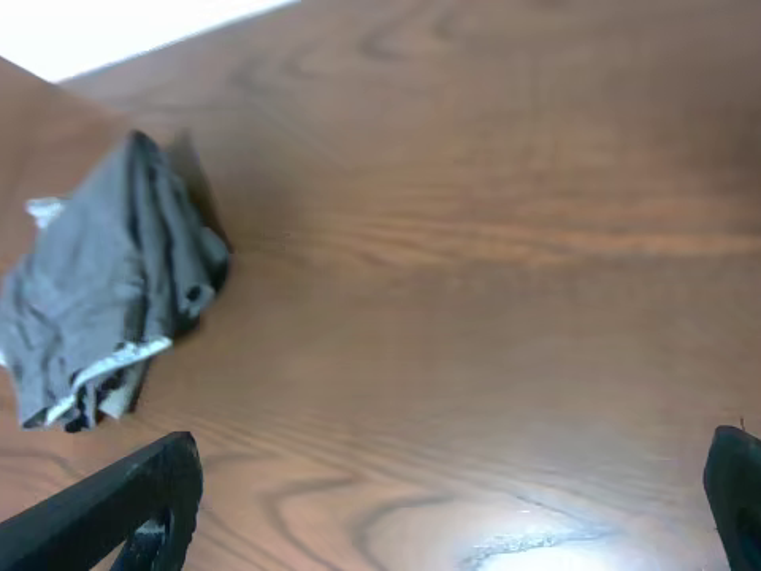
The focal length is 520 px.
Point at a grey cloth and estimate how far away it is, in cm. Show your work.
Position in the image: (113, 283)
Edges: (17, 404), (185, 192)
Size in the image = sqrt((185 - 17)^2 + (404 - 192)^2) = 270 px
Physical size ≈ 29.4 cm
Depth = focal length * physical size / size in the image = 520 * 29.4 / 270 = 56.6 cm
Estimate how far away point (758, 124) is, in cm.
34.7
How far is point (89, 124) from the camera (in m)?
0.80
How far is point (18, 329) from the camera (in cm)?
59.0
